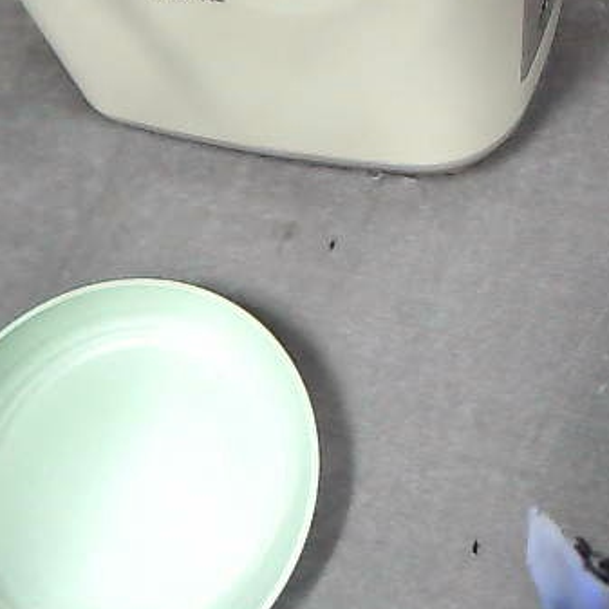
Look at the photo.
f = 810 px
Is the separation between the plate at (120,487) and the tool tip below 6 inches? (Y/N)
N
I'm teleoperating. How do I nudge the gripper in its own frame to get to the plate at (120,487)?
left: 2.6 inches, down: 4.3 inches, forward: 9.0 inches
